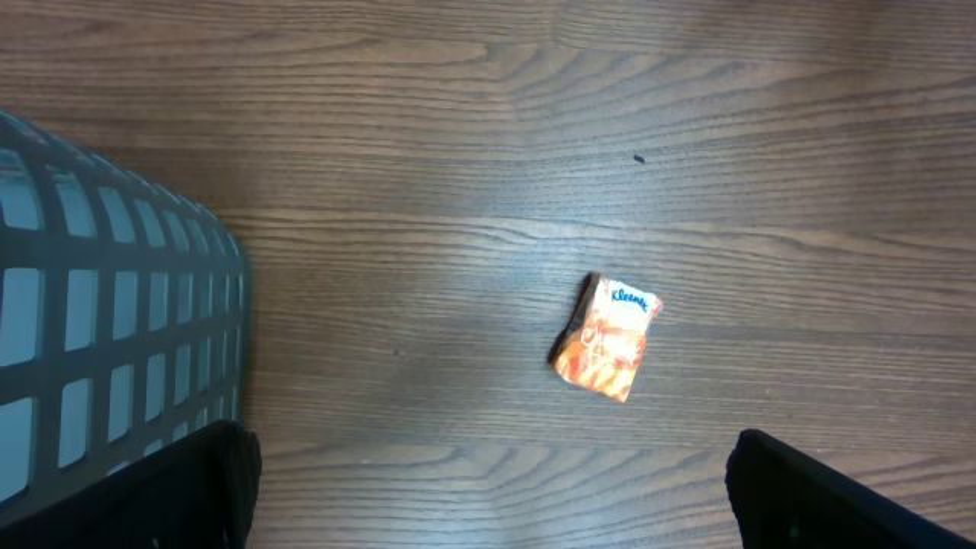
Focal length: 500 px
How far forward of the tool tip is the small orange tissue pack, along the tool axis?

199 millimeters

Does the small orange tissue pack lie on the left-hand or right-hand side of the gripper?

Right

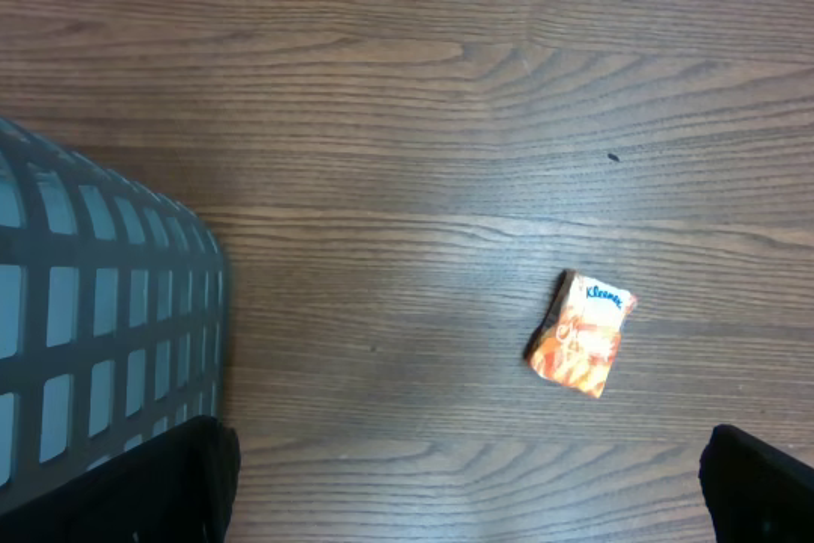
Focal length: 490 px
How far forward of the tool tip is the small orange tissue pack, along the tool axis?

200 millimeters

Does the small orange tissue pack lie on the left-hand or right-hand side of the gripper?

Right

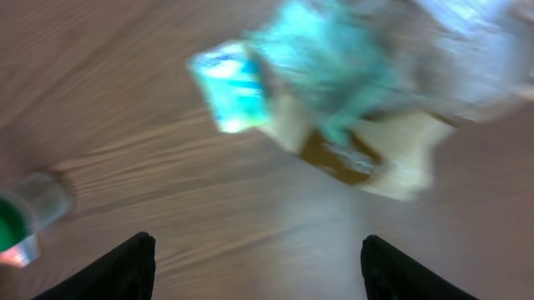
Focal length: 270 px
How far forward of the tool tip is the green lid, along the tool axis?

151 millimeters

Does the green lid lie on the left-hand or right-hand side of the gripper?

Left

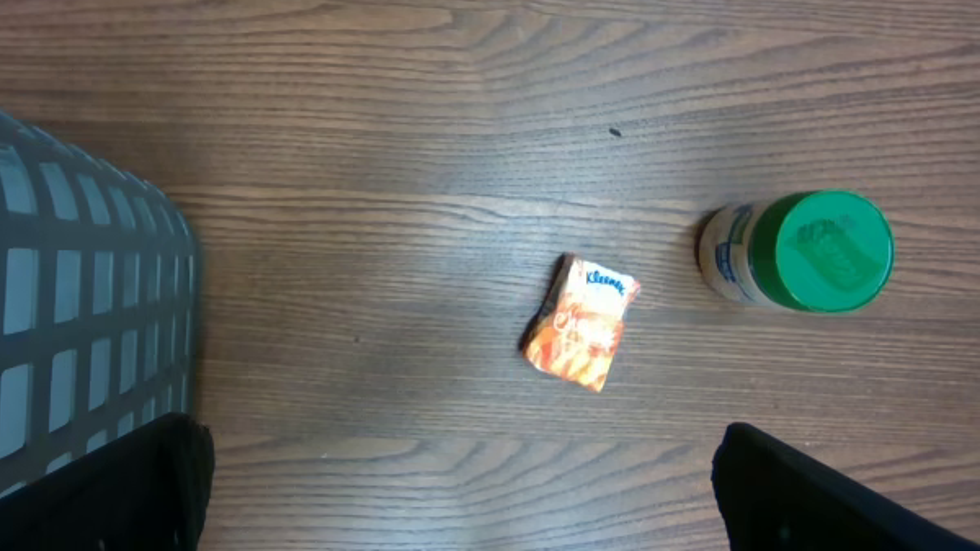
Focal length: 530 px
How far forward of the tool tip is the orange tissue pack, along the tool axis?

204 millimeters

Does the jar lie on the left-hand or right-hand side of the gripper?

Right

